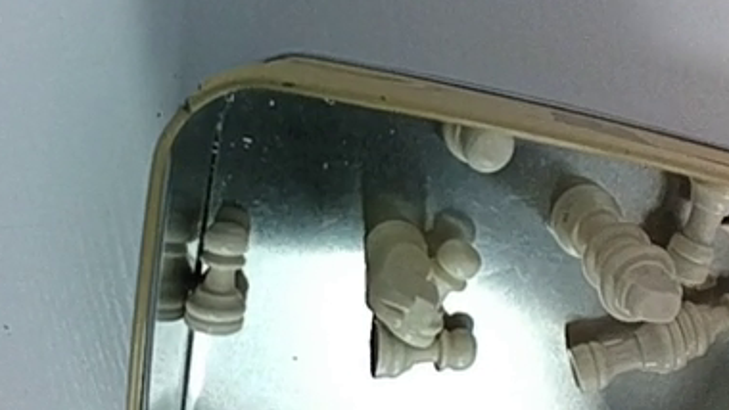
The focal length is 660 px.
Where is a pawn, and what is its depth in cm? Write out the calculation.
Location: (219, 301)
Endpoints: (213, 334), (220, 212)
Span in the image = sqrt((220 - 213)**2 + (334 - 212)**2) = 122 px
Physical span ~ 3.2 cm
Depth = focal length * physical span / span in the image = 660 * 3.2 / 122 = 17.3 cm
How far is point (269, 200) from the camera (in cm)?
17.2
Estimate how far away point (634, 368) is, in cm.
16.3
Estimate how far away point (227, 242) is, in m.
0.165
